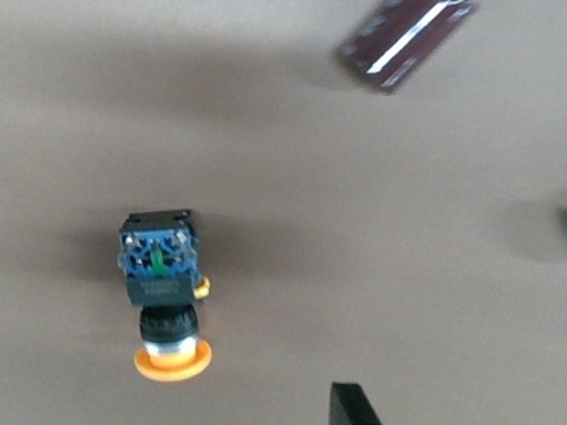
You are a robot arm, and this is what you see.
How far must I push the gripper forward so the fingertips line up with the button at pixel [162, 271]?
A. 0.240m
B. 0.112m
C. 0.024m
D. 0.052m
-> B. 0.112m
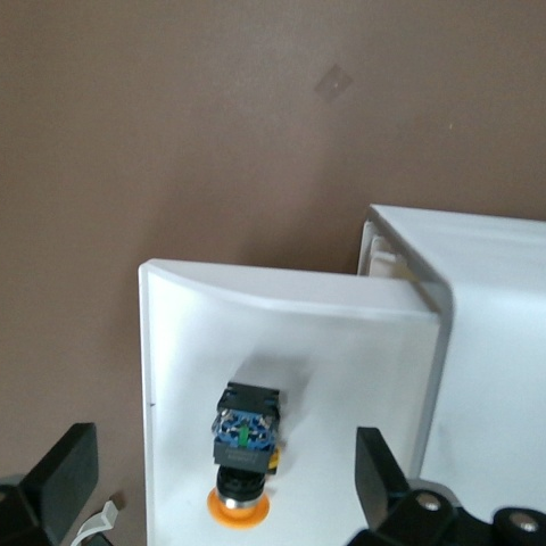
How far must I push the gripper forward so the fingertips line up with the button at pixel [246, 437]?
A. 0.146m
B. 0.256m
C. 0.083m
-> C. 0.083m
